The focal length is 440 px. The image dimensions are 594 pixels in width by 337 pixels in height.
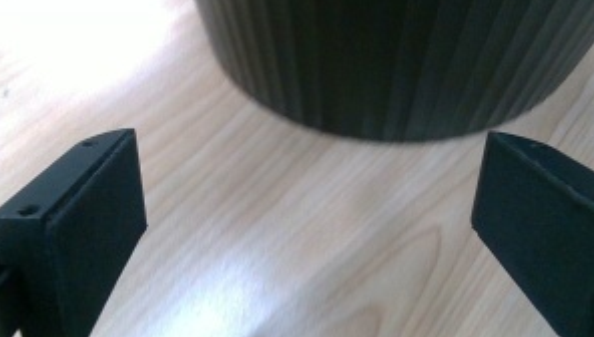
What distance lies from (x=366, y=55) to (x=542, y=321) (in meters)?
0.107

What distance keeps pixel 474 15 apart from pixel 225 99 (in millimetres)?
119

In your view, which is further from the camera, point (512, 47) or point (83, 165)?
point (512, 47)

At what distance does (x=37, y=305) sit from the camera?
71mm

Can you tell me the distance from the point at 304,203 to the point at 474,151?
0.250 ft

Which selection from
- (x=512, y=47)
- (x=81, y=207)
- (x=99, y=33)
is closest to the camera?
(x=81, y=207)

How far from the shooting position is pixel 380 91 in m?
0.159

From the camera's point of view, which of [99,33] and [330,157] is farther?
[99,33]

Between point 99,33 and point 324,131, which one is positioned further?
point 99,33

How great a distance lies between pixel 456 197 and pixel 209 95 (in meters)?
0.122

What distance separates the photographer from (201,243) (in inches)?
6.64

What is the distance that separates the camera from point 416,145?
18.8 centimetres

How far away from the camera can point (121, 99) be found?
215 millimetres

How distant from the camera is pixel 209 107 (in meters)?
0.207

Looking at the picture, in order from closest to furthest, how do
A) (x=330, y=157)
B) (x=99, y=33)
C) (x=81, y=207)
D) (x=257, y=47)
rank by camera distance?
1. (x=81, y=207)
2. (x=257, y=47)
3. (x=330, y=157)
4. (x=99, y=33)

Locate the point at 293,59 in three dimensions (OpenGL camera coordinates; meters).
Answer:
(-0.001, 0.040, -0.158)

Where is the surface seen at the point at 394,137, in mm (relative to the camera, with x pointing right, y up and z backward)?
(41, 13, -183)

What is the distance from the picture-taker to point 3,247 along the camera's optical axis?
68 millimetres

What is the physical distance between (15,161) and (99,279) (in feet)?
0.491

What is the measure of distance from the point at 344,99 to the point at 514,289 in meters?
0.091

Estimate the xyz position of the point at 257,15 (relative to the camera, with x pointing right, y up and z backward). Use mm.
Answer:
(-14, 53, -150)

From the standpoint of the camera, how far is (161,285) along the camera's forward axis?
16.0cm

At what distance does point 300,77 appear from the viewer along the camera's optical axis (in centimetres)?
16.5
